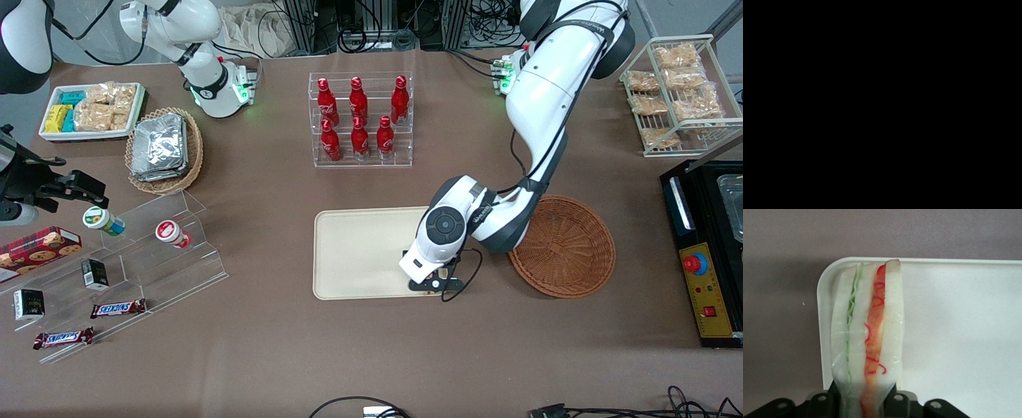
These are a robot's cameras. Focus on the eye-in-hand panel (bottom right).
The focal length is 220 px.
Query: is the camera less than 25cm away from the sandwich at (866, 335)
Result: Yep
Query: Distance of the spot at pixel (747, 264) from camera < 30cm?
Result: Yep
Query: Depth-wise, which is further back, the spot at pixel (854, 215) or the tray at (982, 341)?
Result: The tray at (982, 341)
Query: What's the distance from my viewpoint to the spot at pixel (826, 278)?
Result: 20.5cm
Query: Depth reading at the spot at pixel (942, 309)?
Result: 21.5cm
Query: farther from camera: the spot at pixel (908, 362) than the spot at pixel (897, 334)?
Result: Yep
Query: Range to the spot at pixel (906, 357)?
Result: 22.8cm
